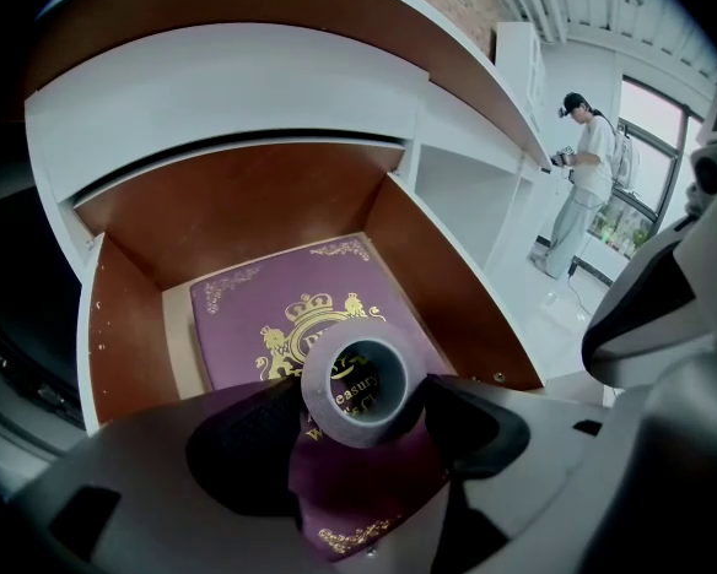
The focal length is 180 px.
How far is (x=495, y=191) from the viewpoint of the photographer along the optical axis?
18.81 inches

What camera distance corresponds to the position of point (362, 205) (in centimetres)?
20.8

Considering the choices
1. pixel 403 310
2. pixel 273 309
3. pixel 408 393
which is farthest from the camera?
pixel 403 310

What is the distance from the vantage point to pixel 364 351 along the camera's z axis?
4.08 inches

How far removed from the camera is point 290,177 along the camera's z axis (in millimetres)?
132

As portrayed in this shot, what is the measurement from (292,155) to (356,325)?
0.129 m

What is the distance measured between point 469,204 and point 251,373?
2.451 ft

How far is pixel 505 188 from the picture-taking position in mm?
448

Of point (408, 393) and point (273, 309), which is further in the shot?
point (273, 309)

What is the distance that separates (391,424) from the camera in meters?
0.080

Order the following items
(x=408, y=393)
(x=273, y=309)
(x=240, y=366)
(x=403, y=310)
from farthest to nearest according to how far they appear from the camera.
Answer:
(x=403, y=310) → (x=273, y=309) → (x=240, y=366) → (x=408, y=393)

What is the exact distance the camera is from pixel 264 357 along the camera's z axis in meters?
0.119

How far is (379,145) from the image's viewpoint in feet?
0.477

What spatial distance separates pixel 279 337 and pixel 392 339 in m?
0.082

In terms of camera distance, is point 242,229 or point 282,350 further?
point 242,229

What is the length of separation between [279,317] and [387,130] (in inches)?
7.41

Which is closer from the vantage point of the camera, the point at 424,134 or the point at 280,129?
the point at 280,129

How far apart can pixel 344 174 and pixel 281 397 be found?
0.177 m

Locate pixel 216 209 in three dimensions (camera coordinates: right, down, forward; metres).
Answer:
(-0.110, -0.059, 0.118)

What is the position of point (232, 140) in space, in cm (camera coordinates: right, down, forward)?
(-8.3, -9.5, 8.9)

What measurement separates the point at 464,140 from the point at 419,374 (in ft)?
1.005

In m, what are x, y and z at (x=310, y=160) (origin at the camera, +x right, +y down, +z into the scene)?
(-0.039, -0.100, 0.127)

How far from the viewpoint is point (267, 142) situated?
0.325 ft
